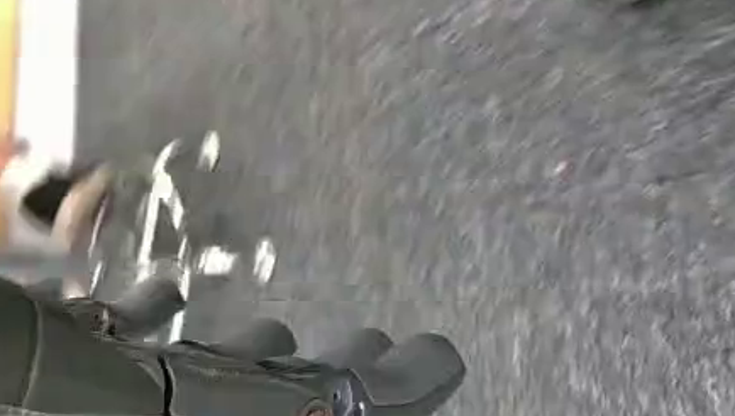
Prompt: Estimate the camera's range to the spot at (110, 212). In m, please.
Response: Approximately 1.248 m

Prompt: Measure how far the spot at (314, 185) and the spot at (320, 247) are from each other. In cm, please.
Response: Approximately 8.1 cm

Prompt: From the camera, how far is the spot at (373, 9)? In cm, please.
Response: Approximately 89.2 cm

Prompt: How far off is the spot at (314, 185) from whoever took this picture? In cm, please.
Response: Approximately 94.5 cm

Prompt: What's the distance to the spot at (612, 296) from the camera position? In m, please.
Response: Approximately 0.654 m

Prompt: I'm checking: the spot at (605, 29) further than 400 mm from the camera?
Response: Yes

